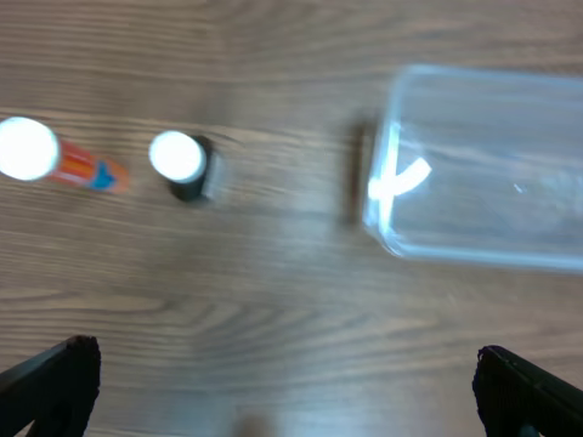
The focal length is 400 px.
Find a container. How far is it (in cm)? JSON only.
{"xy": [520, 169], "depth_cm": 36.8}
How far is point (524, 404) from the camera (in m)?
0.08
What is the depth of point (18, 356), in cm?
34.7
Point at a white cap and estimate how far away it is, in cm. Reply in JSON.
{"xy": [23, 145], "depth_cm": 21.9}
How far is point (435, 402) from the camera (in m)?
0.36
